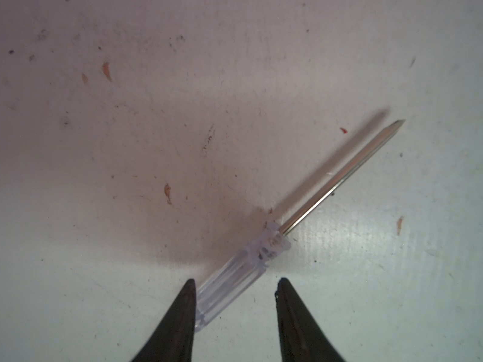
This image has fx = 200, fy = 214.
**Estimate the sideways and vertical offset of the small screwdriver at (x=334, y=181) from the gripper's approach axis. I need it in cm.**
Right by 5.1 cm / up by 4.0 cm

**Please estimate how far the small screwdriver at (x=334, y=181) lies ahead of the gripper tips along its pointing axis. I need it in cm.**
2.8 cm

